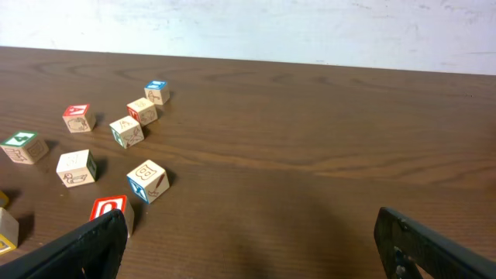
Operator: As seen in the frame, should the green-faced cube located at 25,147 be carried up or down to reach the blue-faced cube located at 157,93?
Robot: Up
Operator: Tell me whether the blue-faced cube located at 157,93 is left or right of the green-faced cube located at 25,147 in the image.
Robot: Right
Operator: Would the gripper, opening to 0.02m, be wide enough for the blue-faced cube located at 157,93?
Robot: No
